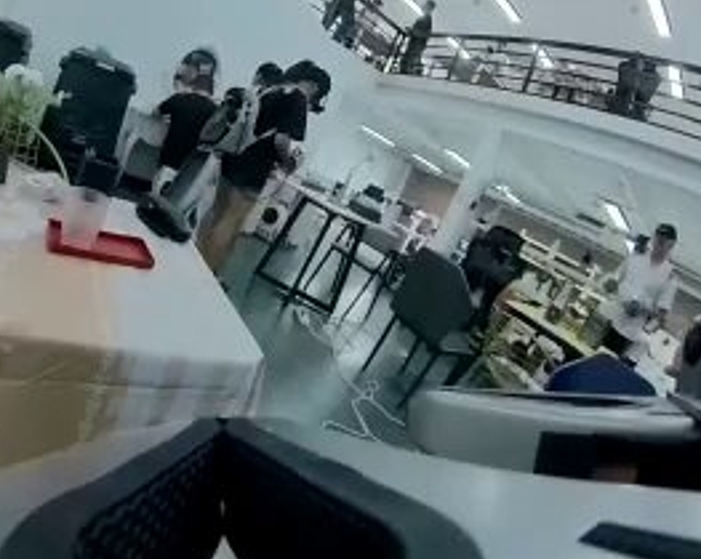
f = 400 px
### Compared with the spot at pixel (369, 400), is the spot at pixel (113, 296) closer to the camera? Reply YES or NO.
YES.

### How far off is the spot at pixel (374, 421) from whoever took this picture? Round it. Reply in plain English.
Somewhere near 1.9m.

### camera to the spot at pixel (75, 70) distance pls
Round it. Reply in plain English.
The spot at pixel (75, 70) sits about 2.0m away.

